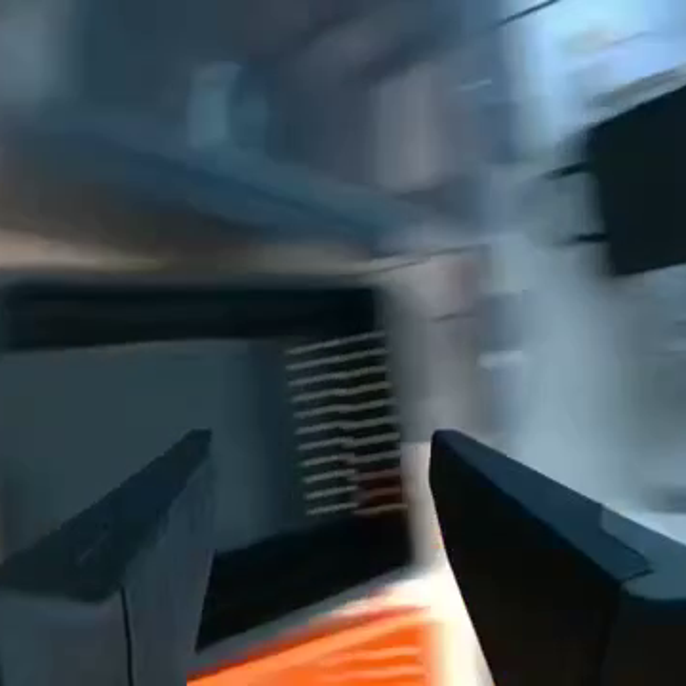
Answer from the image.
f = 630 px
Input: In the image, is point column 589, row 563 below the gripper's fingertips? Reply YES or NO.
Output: YES
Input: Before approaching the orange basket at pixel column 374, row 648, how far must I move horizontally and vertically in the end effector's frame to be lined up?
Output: 2.5 cm right, 12.2 cm down
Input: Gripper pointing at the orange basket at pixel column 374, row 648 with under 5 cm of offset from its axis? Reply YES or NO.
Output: NO
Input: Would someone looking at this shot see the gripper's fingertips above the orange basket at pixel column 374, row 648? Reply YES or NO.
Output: YES
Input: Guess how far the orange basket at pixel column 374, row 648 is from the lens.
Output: 22.0 cm
